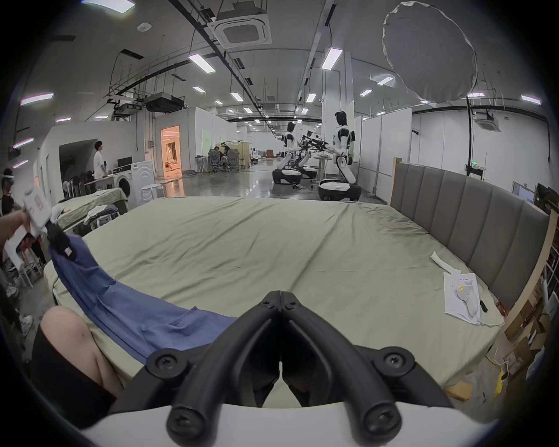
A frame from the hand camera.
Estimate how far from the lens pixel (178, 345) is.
Close to 20.8 centimetres.
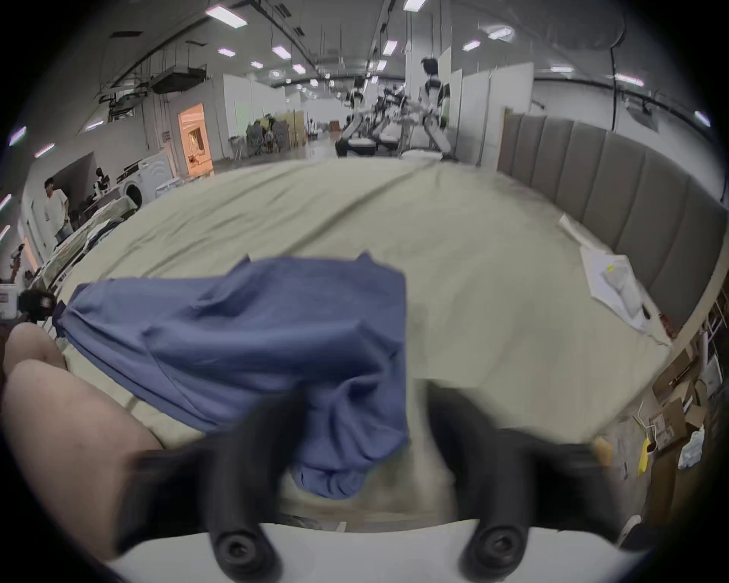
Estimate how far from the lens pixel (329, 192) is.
Close to 43.6 centimetres.
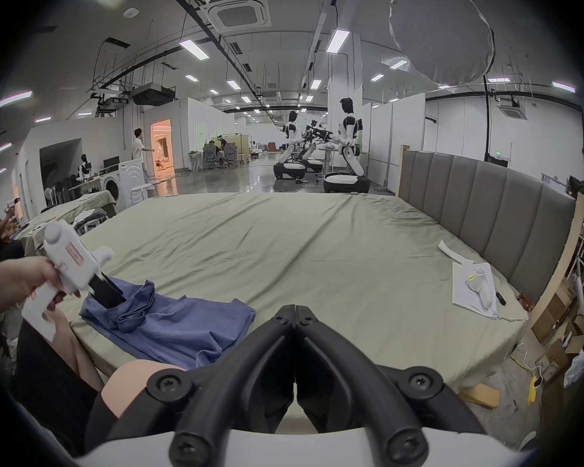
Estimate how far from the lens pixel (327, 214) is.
Close to 81.3 centimetres.
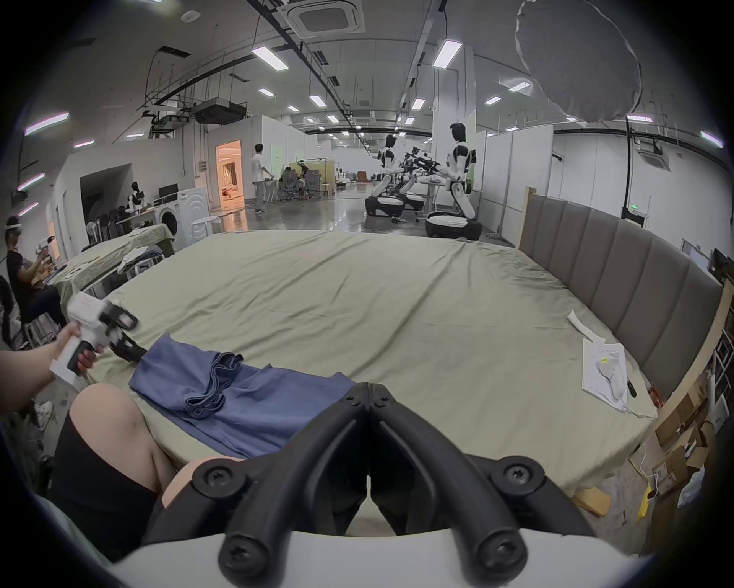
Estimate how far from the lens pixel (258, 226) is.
Close to 370.4 centimetres.
